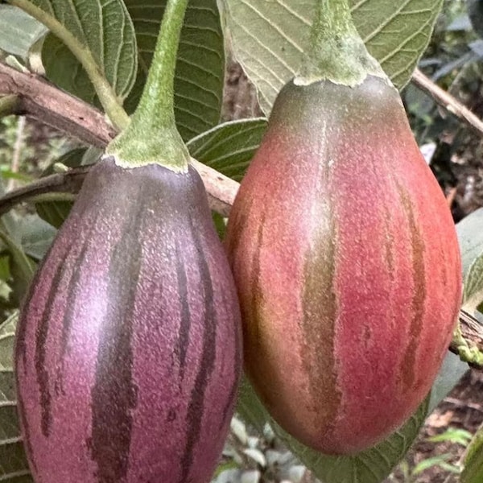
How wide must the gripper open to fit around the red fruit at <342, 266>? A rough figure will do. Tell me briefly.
Roughly 4 centimeters.
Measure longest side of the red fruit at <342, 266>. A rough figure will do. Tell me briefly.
6 centimeters end to end.
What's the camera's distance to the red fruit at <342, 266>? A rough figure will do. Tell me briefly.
Roughly 20 centimeters.
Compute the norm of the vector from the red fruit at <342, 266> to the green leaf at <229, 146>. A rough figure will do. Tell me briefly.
Looks like 9 centimeters.
